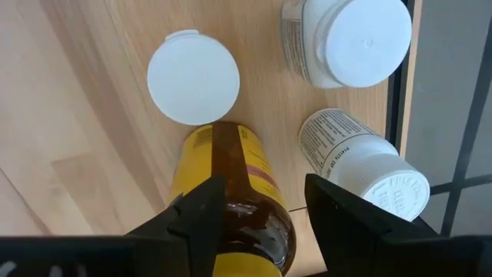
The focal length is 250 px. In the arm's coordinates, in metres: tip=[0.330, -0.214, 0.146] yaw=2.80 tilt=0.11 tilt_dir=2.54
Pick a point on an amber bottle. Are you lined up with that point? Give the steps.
Amber bottle: pixel (231, 177)
Spot straight below the gripper: (244, 116)
Gap right in the image ≈ -0.015 m
Gap up in the image ≈ -0.008 m
Image right, in the arm's axes = (cos(yaw), sin(yaw)) = (cos(2.80), sin(2.80)) = (-0.942, 0.335)
Image up, in the arm's axes = (-sin(yaw), cos(yaw)) = (-0.335, -0.942)
Move = gap right * image right + gap up * image up = -0.015 * (-0.942, 0.335) + (-0.008) * (-0.335, -0.942) = (0.017, 0.003) m
Goal = tip + move = (0.330, -0.214) + (0.017, 0.003) = (0.347, -0.211) m
Distance to move = sqrt(0.017^2 + 0.003^2) = 0.017 m
Lined up (within 0.02 m)? 0.017 < 0.02, so yes
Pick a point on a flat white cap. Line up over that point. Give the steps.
Flat white cap: pixel (193, 76)
Spot straight below the gripper: (244, 116)
Gap right in the image ≈ -0.032 m
Gap up in the image ≈ 0.042 m
Image right, in the arm's axes = (cos(yaw), sin(yaw)) = (cos(2.80), sin(2.80)) = (-0.942, 0.335)
Image up, in the arm's axes = (-sin(yaw), cos(yaw)) = (-0.335, -0.942)
Move = gap right * image right + gap up * image up = -0.032 * (-0.942, 0.335) + 0.042 * (-0.335, -0.942) = (0.016, -0.050) m
Goal = tip + move = (0.330, -0.214) + (0.016, -0.050) = (0.346, -0.264) m
Distance to move = sqrt(0.016^2 + (-0.050)^2) = 0.052 m
Already lined up (within 0.02 m)? 0.052 >= 0.02, so no
